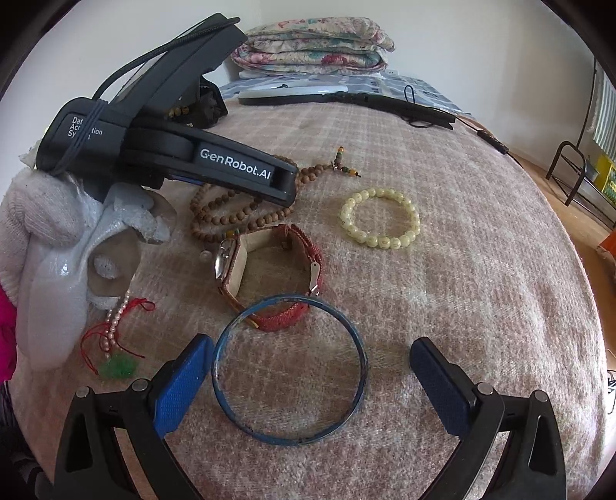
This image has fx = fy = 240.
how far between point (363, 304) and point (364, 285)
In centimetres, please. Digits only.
1.2
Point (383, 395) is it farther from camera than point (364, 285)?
No
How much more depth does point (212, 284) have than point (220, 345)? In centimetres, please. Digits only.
3.1
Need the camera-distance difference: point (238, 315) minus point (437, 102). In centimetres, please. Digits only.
-45.1
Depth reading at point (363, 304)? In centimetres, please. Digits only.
12.4
